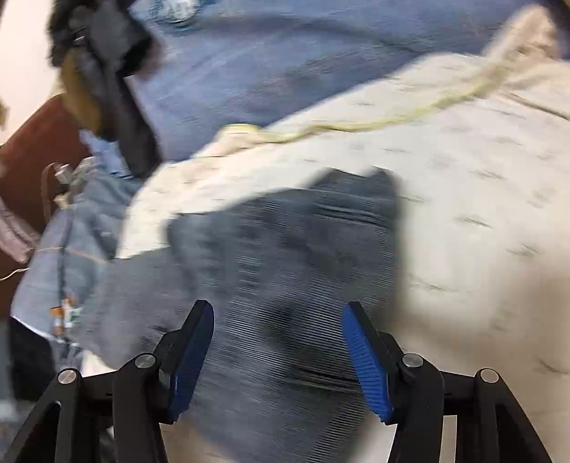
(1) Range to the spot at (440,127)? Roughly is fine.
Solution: 0.25 m
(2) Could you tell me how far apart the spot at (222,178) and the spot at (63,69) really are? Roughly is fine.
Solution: 0.58 m
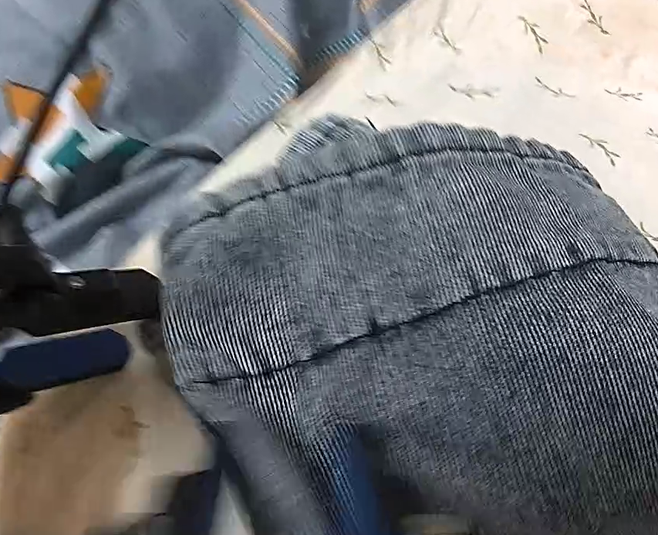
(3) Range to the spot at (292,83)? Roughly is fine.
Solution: 0.28 m
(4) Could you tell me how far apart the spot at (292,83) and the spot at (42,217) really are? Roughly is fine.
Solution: 0.17 m
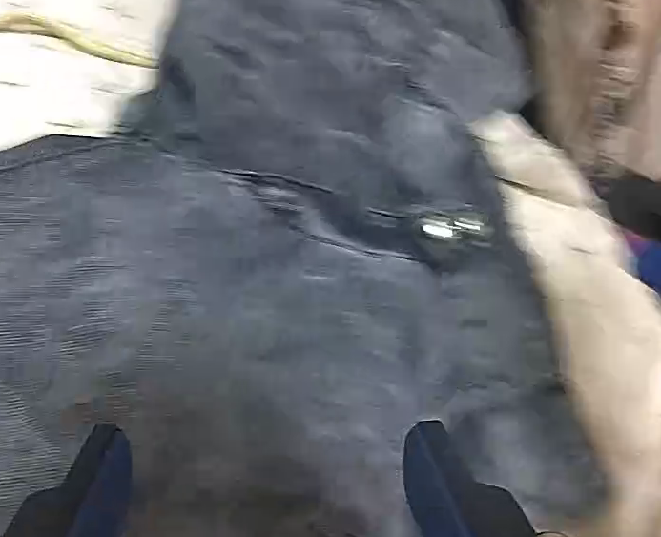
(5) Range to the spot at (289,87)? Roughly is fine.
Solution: 0.32 m
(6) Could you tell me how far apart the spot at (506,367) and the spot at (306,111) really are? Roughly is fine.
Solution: 0.18 m
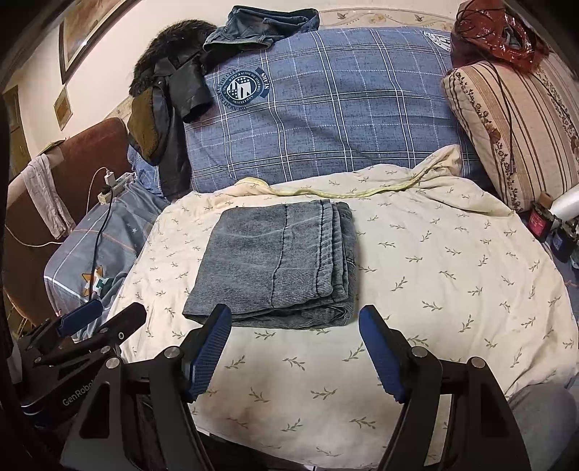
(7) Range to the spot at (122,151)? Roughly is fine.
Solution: 0.78 m
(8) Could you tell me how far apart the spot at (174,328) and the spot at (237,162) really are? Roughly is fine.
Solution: 0.45 m
